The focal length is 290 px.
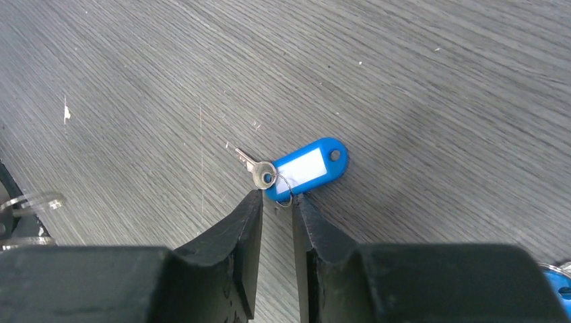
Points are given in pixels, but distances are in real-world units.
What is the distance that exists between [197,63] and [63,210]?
178 mm

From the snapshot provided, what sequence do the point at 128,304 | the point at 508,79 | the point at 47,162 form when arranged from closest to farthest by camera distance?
the point at 128,304
the point at 508,79
the point at 47,162

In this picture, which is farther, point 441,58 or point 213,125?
point 213,125

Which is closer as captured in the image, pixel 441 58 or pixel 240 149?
pixel 441 58

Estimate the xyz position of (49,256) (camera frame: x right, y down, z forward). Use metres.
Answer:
(-0.028, 0.011, 0.034)

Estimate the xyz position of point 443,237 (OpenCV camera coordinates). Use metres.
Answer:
(0.069, 0.031, 0.124)

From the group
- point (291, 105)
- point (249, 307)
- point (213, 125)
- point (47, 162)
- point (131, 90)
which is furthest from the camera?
point (47, 162)

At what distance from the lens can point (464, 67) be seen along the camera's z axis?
0.396 feet

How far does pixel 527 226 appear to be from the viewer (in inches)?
4.41

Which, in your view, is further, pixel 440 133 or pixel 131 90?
pixel 131 90

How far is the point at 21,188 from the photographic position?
0.894ft

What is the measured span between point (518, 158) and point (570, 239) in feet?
0.110

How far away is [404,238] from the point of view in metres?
0.131

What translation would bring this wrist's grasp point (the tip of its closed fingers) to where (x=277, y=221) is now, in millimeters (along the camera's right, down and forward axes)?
(0, 13, 9)

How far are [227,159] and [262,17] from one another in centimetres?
8.3

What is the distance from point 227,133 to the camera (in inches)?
6.75

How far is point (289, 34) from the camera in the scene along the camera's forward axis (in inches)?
6.10

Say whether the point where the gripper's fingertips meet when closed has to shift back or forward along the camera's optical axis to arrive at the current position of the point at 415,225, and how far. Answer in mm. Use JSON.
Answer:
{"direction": "back", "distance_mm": 20}

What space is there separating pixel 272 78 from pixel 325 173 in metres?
0.061

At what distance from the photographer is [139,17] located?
0.204 metres

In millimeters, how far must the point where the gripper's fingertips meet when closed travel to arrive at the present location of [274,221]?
16

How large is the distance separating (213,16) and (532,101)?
0.547 feet

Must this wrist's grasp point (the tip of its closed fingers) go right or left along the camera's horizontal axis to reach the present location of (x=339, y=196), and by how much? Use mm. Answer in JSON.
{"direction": "right", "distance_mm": 31}

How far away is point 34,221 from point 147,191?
15.3cm

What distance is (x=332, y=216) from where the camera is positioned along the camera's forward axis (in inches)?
5.71

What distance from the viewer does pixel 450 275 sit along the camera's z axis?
33mm

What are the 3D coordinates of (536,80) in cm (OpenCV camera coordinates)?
(9.8, -3.3, 11.1)
